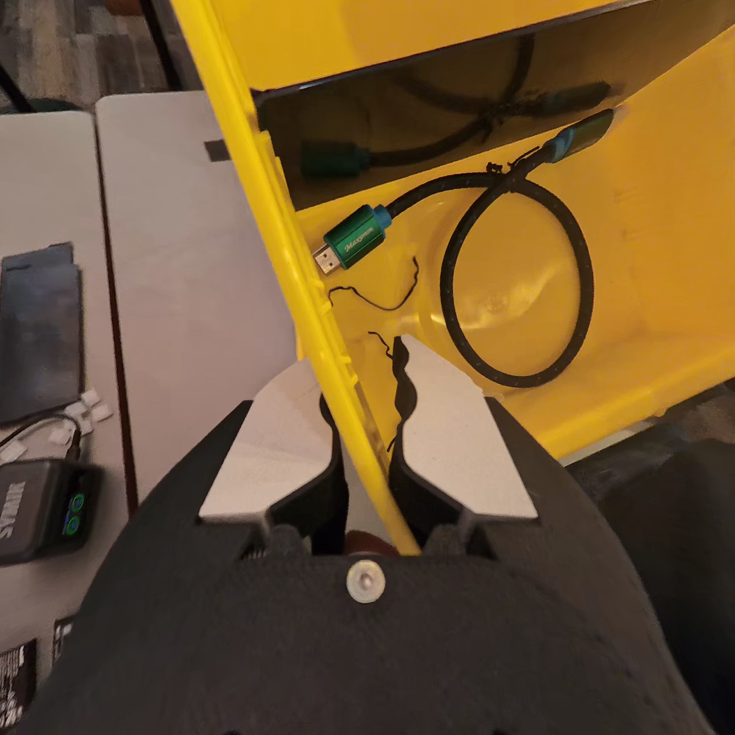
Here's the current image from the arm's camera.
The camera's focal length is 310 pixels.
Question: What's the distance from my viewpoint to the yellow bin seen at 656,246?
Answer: The image puts the yellow bin seen at 656,246 at a depth of 174 mm.

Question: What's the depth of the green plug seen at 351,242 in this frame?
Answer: The camera is separated from the green plug seen at 351,242 by 143 mm.

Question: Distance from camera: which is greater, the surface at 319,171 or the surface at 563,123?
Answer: Between the surface at 319,171 and the surface at 563,123, the object deeper in the scene is the surface at 563,123.

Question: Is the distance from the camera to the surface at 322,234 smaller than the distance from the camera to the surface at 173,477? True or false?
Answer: false

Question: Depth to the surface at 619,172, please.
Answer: From where the picture was taken, the surface at 619,172 is about 176 mm away.

